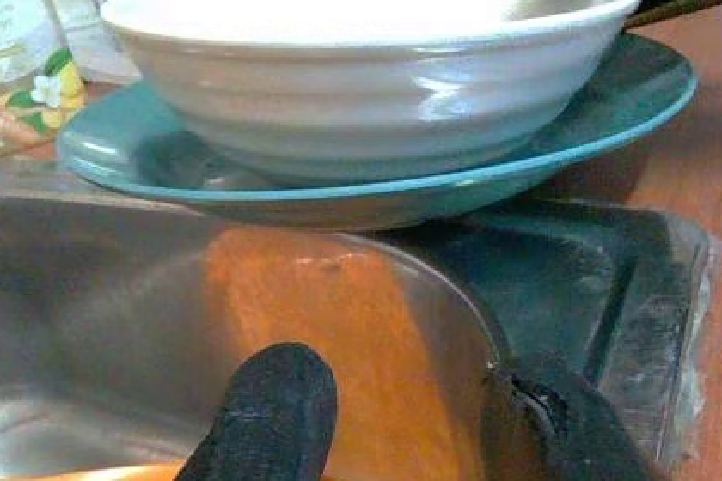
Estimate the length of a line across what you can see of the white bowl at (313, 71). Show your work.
Real size ≈ 12.8 cm
Edges: (146, 80), (600, 56)
Apparent size = √((600 - 146)² + (80 - 56)²) = 455 px
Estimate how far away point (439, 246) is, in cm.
24.0
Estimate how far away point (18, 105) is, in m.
0.392
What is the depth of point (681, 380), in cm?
17.3
